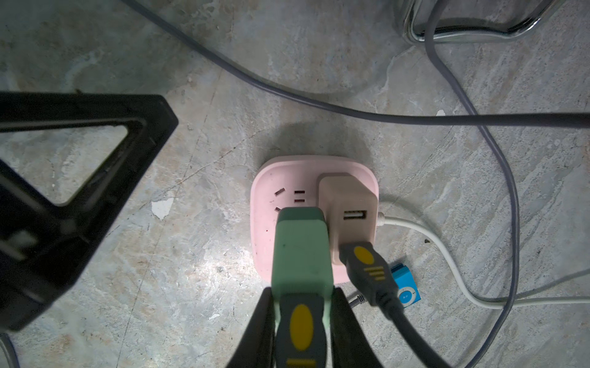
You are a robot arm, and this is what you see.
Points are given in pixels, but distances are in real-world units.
Input: distance between the point at (253, 250) and the point at (359, 71)? Reply in plain English.
Output: Approximately 15.5 centimetres.
Input: Give me the range from the camera to the point at (104, 189). Reply in plain English.
Output: Estimated at 8.3 centimetres.
Input: For my depth test, please say which of the point at (398, 76) and the point at (528, 344) is the farther object. Reply in plain English.
Output: The point at (528, 344).
Input: What is the distance between the camera and the point at (436, 105)? Reply in plain English.
Output: Its depth is about 17.7 centimetres.
Input: I want to know how far the point at (359, 71) is from the camera. Reply in plain English.
Output: Around 16.4 centimetres.
Input: Can you estimate how far the point at (465, 53) is from the point at (104, 189)? Reply in plain English.
Output: Around 25.1 centimetres, point to point.
Input: So how far away from us is the point at (465, 53) in this picture? Reply in plain English.
Output: Roughly 16.9 centimetres from the viewpoint.
Input: What is the depth value of the point at (253, 250)? Reply in plain English.
Output: The depth is 16.0 centimetres.
